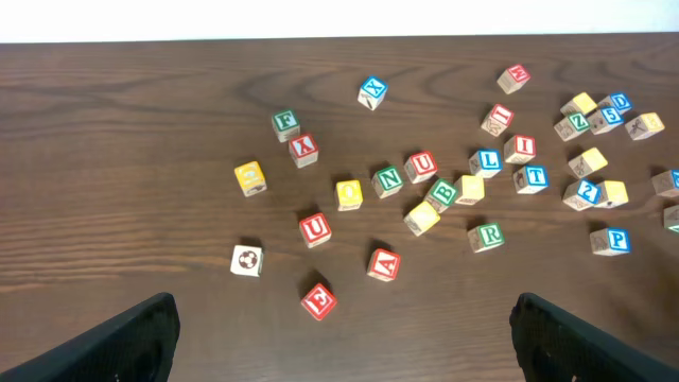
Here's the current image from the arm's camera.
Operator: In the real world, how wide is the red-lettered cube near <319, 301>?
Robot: 3.1 centimeters.
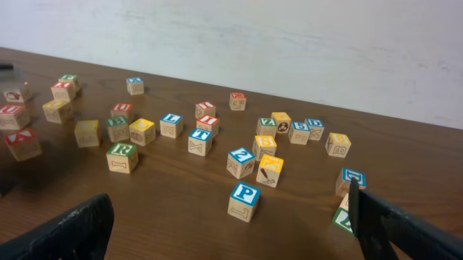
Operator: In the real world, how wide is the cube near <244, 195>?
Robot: 3.2 centimeters.
